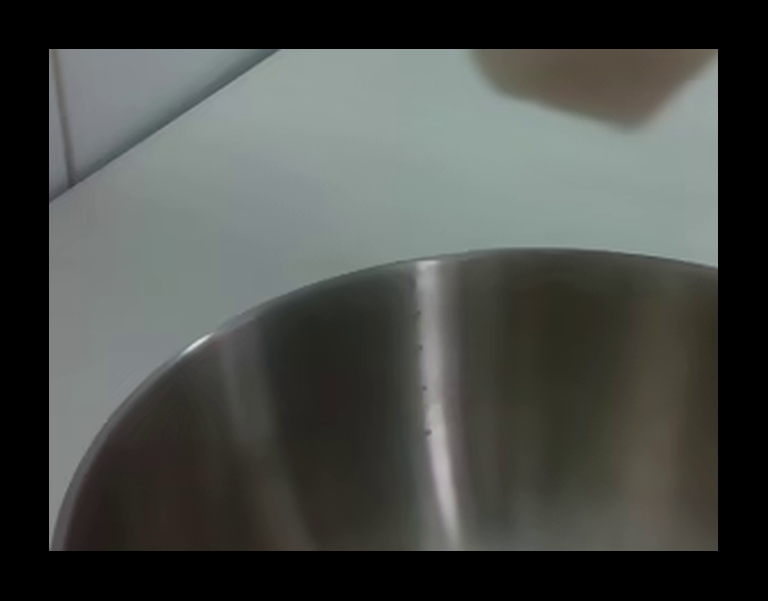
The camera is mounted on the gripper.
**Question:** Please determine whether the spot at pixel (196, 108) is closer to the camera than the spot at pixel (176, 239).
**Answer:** no

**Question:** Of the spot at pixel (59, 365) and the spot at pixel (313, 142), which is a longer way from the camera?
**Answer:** the spot at pixel (313, 142)

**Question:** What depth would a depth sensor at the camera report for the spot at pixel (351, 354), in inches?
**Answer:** 15.0 inches

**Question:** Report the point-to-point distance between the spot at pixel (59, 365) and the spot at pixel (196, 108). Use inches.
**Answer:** 9.0 inches

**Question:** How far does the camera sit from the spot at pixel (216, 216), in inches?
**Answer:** 23.4 inches

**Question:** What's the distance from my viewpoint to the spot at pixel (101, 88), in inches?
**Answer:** 24.7 inches

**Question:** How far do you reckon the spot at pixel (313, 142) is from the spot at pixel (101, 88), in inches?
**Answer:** 4.0 inches

